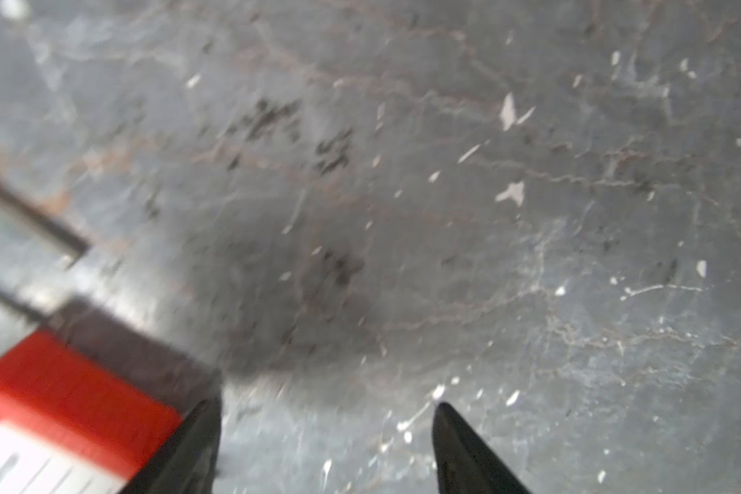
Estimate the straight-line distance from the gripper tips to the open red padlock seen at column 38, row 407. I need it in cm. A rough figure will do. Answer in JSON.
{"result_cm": 7}
